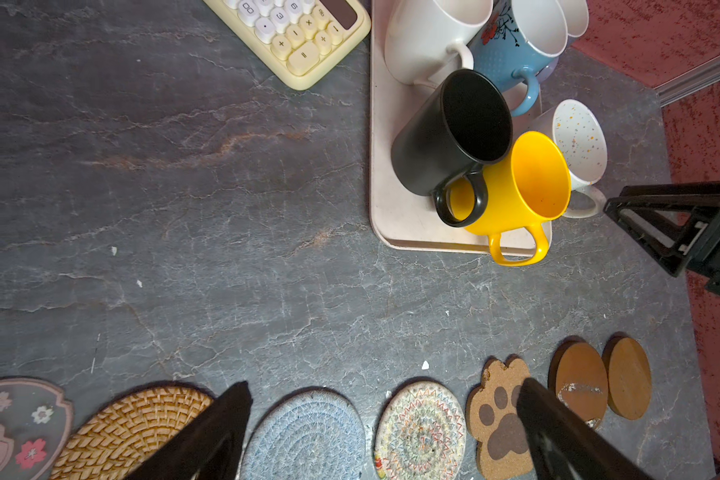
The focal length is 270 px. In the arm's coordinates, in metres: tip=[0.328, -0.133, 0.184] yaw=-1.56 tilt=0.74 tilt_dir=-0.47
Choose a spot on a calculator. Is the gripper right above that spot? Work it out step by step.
Calculator: pixel (293, 37)
Spot straight below the gripper: (308, 332)
Offset right in the picture ~ -0.029 m
Offset up in the picture ~ 0.258 m
Picture right, in the arm's axes = (cos(yaw), sin(yaw)) = (cos(-1.56), sin(-1.56)) = (0.011, -1.000)
Picture up, in the arm's axes = (-sin(yaw), cos(yaw)) = (1.000, 0.011)
Move = offset right * picture right + offset up * picture up = -0.029 * (0.011, -1.000) + 0.258 * (1.000, 0.011) = (0.258, 0.032) m
New position = tip + move = (0.328, -0.133) + (0.258, 0.032) = (0.586, -0.101) m
Length of the move = sqrt(0.258**2 + 0.032**2) = 0.260 m
Lined up (within 0.02 m)? 0.260 >= 0.02, so no
